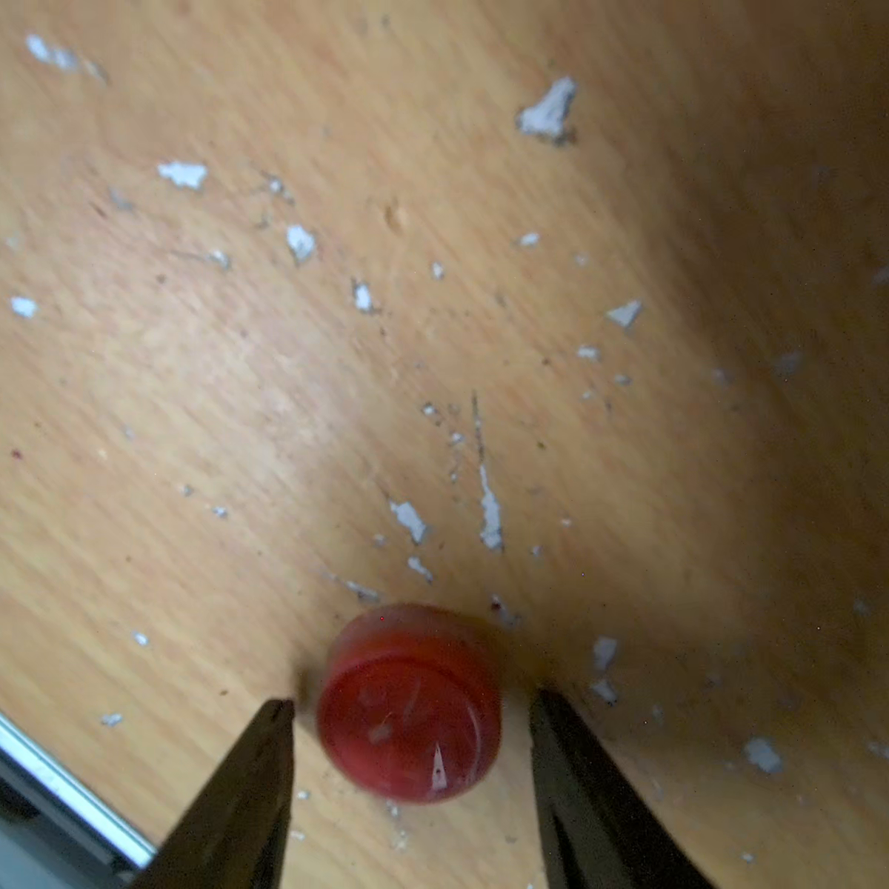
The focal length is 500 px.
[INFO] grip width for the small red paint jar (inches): 1.2
